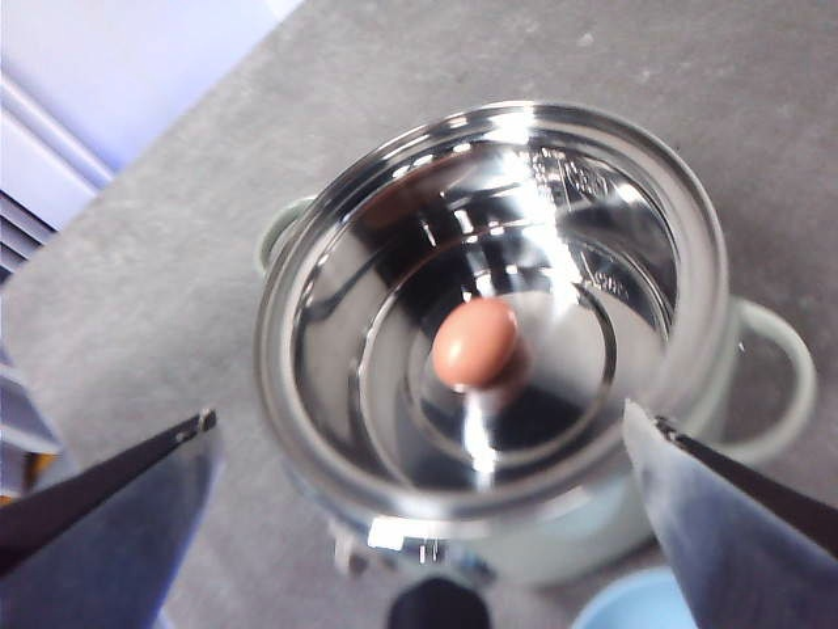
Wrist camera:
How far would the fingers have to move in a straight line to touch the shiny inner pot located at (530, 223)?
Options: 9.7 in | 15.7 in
9.7 in
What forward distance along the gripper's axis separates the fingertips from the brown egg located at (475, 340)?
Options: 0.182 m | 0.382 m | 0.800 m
0.182 m
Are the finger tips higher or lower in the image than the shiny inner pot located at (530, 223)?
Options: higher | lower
lower
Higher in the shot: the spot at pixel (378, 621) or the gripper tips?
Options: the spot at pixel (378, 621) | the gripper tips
the gripper tips
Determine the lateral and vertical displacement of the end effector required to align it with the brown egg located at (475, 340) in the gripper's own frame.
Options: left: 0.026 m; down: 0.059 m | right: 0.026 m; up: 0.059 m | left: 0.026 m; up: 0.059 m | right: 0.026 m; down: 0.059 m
right: 0.026 m; down: 0.059 m
